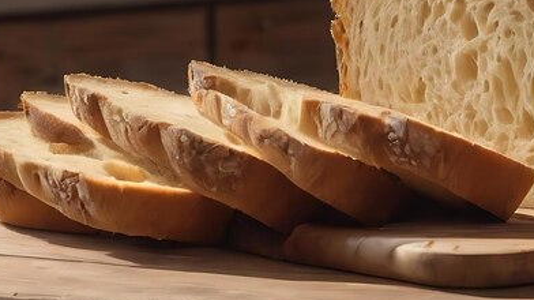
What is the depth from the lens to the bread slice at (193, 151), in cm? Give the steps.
Edges: (79, 73), (302, 222)
Actual size across the view ≈ 19.6 cm
Size in pixels = √((302 - 79)² + (222 - 73)²) = 268 px
Focal length ≈ 2650 px
Depth = focal length · actual size / size in pixels = 2650 · 19.6 / 268 = 193.8 cm
